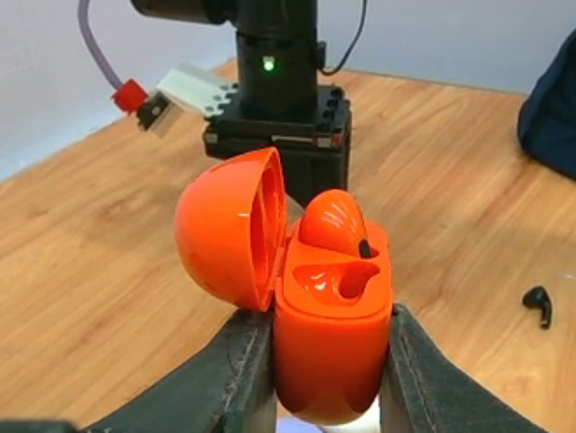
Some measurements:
Which is closer to where the photo was taken from, pixel <67, 169> or pixel <380, 349>? pixel <380, 349>
Could you check if pixel <499, 314> is closer to the camera than 30 inches? Reply YES or NO. YES
Could you figure out which of pixel <512, 290> and pixel <72, 209> is farther away? pixel <72, 209>
Any idea how far pixel <67, 169> is from pixel <450, 132>? Give it in inches. around 15.1 inches
Not the pixel distance, the real one: how far is pixel <380, 151> from pixel <380, 349>? Give it in inches. around 21.6 inches
Estimate depth: pixel <450, 132>. Give it in inches. around 26.3 inches
What is the distance between the camera and pixel <380, 151>? Give it in inches. around 25.6 inches
